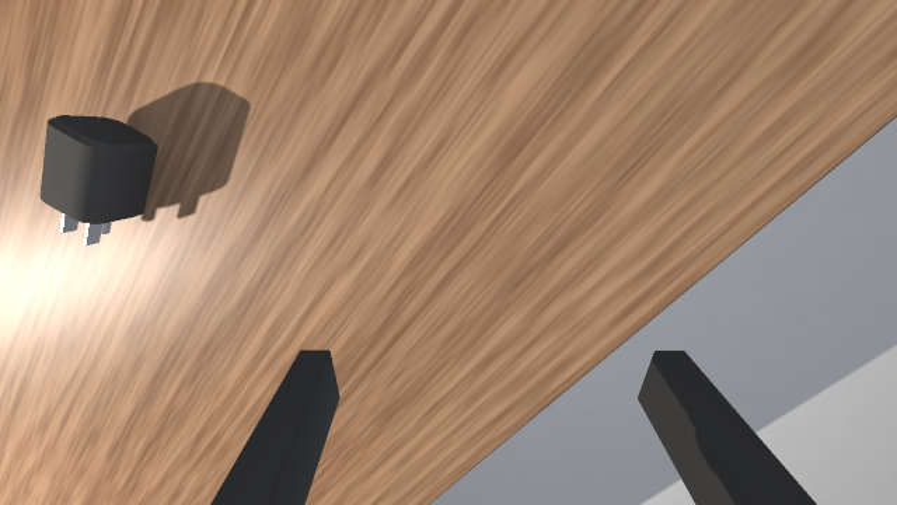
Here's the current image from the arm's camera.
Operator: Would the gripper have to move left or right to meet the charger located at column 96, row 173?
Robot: left
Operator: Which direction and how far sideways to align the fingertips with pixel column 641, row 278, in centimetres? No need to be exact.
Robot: 8 cm right
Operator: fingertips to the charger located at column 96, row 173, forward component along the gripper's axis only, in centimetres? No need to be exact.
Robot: approximately 9 cm
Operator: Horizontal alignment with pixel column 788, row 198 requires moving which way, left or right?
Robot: right
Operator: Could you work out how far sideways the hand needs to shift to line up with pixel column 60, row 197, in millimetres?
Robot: 182 mm left
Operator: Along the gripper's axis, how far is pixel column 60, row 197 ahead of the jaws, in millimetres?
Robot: approximately 84 mm
